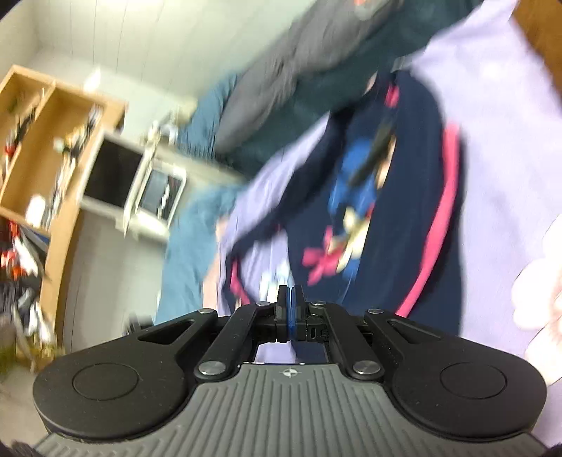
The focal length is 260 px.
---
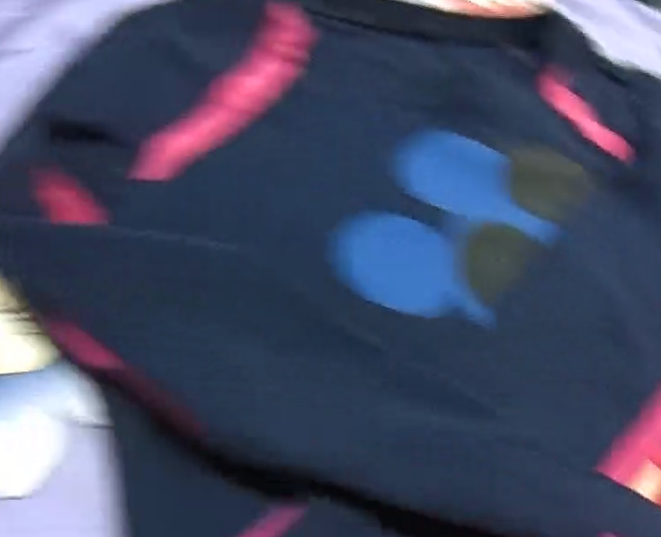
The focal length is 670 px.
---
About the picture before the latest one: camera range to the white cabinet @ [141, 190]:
38.7 inches.
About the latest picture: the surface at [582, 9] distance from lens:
20.2 inches.
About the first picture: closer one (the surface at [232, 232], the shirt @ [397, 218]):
The shirt @ [397, 218].
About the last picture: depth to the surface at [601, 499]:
10.2 inches.
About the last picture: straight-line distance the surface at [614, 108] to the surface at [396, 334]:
10.0 inches.
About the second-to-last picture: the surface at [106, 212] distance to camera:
37.3 inches.
